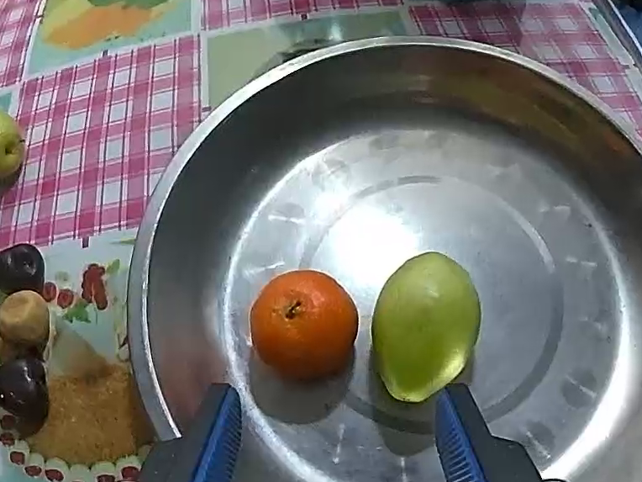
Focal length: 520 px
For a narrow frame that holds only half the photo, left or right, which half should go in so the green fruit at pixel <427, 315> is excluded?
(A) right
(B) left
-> (B) left
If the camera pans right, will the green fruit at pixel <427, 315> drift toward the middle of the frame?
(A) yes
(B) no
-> (A) yes
